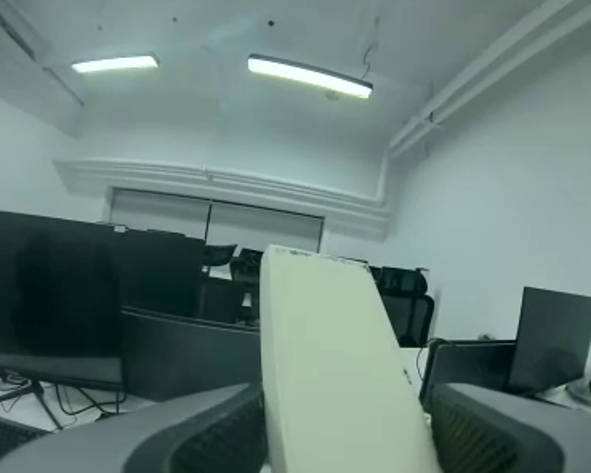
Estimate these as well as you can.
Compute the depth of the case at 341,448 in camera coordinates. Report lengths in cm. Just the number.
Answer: 6
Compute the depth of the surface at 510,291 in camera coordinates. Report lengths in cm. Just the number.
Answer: 126
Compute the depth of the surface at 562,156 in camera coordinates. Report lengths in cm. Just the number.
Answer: 95
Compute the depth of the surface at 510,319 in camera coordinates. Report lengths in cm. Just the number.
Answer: 120
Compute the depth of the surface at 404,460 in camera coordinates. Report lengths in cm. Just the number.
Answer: 5
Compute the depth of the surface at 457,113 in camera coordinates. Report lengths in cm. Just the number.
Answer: 223
